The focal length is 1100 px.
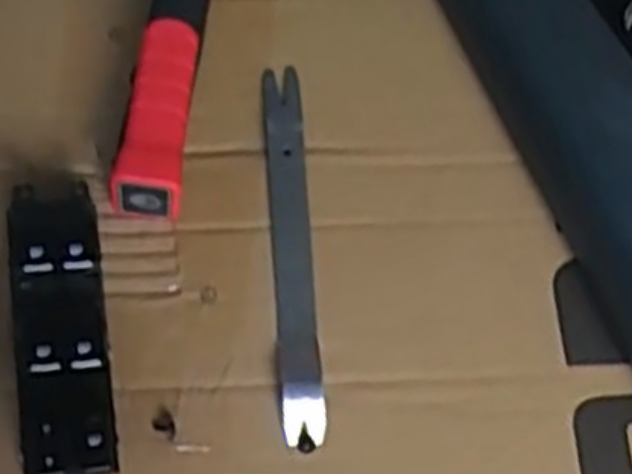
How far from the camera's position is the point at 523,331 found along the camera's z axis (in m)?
0.637

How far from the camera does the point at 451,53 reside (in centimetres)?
72.0

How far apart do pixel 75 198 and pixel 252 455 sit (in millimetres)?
170

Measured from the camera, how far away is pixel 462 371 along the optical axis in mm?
626

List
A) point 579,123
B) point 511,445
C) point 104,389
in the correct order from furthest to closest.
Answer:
point 579,123, point 511,445, point 104,389

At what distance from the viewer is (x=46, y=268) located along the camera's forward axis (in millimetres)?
566

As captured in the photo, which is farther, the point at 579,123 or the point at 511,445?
the point at 579,123

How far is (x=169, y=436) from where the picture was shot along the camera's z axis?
59.5 cm

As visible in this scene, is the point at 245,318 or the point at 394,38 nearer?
the point at 245,318

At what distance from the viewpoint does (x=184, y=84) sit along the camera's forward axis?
2.090 ft

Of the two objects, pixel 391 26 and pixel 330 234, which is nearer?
pixel 330 234

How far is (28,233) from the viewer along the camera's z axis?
57.1 centimetres

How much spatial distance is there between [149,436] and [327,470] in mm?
98

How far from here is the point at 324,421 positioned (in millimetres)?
608

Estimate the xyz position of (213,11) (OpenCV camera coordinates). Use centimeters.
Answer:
(-6.8, -14.9, 72.5)

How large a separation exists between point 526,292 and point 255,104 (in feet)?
0.662

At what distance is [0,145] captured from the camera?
64.7 cm

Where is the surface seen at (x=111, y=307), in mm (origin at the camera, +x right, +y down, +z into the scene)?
(-118, 41, 627)

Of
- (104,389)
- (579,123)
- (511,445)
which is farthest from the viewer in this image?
(579,123)

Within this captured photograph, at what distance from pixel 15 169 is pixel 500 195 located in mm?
293

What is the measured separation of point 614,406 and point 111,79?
0.353 m

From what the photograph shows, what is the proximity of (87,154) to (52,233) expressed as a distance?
0.348 feet

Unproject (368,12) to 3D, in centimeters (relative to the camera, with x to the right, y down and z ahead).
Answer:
(3.4, -14.8, 73.5)
